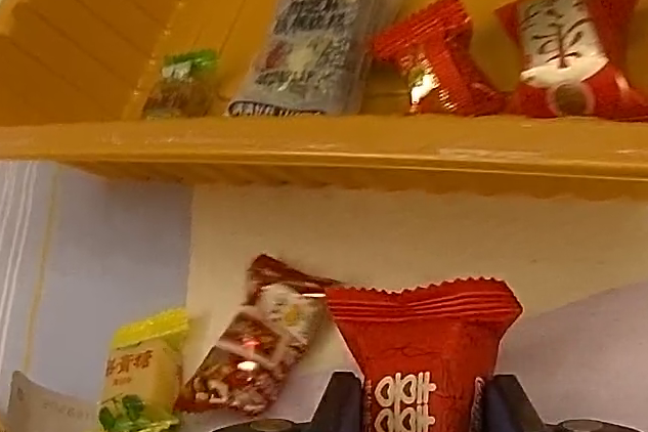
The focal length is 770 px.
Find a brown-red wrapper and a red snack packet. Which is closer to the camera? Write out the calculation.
Brown-red wrapper: pixel (268, 335), depth ≈ 20.3 cm
Red snack packet: pixel (427, 344), depth ≈ 14.2 cm
Compare the depths: 14.2 < 20.3
Closer: red snack packet
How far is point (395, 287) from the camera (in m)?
0.21
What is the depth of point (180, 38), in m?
0.31
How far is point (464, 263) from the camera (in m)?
0.21
